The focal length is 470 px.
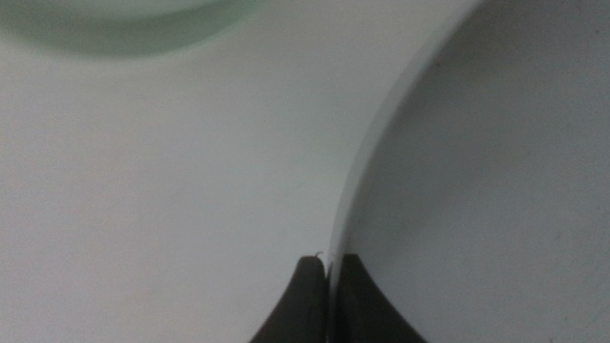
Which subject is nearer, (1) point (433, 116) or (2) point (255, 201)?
(1) point (433, 116)

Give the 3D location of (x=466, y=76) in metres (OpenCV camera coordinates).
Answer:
(0.044, -0.026, 0.127)

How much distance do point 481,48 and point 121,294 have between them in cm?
18.7

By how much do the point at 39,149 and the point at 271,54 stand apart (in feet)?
0.370

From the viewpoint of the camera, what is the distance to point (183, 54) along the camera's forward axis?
0.733 ft

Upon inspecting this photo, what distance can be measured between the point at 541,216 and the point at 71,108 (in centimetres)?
19.4

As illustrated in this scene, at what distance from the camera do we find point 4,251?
0.684 ft

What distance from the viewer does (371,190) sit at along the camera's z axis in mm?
131

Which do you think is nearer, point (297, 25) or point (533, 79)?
point (533, 79)

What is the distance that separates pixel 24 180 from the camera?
0.689 ft

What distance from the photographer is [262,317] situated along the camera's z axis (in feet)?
0.789

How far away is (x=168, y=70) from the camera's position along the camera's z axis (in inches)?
8.75

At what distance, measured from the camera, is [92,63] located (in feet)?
0.705

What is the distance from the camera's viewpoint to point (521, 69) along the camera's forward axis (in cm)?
12.8

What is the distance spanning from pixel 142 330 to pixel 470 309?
6.11 inches

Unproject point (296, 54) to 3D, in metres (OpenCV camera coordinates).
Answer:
(-0.004, -0.059, 0.235)

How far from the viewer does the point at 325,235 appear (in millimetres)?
245

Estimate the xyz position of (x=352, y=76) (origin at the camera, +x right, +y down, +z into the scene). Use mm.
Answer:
(24, -49, 241)

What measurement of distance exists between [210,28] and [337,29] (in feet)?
0.207

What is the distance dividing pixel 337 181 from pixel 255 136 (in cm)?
4.8
